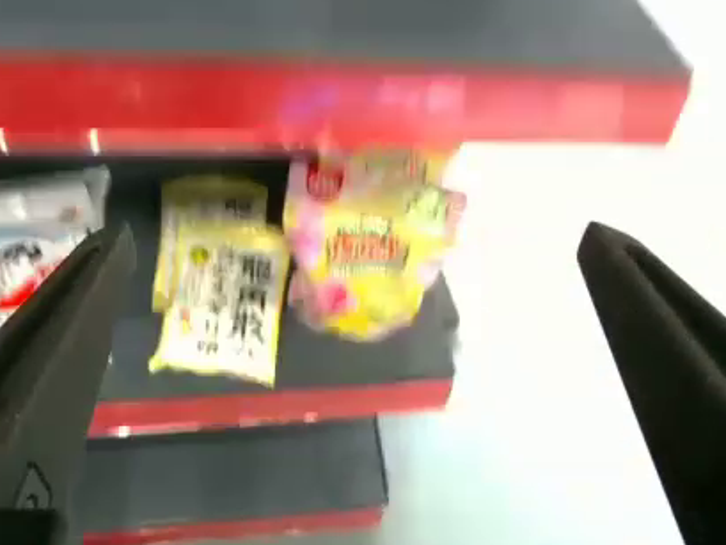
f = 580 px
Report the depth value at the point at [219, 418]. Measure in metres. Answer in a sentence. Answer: The z-distance from the camera to the point at [219, 418] is 0.628 m.
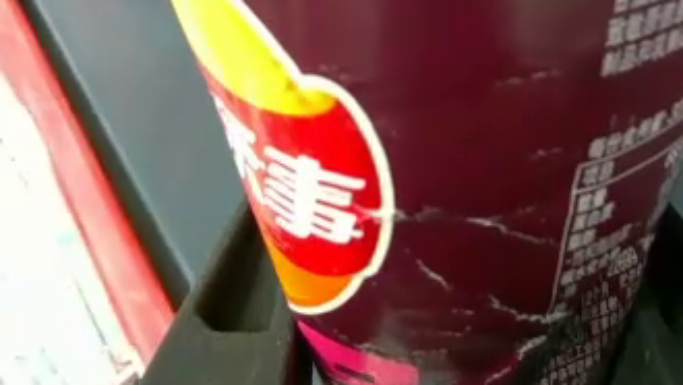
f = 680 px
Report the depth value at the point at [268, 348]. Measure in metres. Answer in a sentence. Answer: The z-distance from the camera to the point at [268, 348] is 0.085 m.
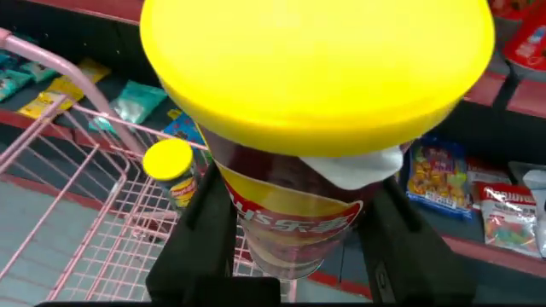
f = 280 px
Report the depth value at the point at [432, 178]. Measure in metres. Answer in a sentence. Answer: The z-distance from the camera to the point at [432, 178] is 0.717 m.
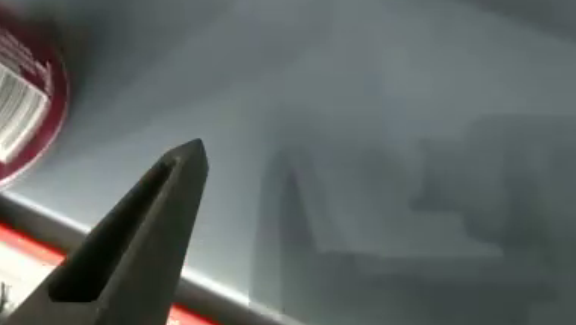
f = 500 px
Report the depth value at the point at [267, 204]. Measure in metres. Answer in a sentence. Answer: The z-distance from the camera to the point at [267, 204] is 0.174 m.
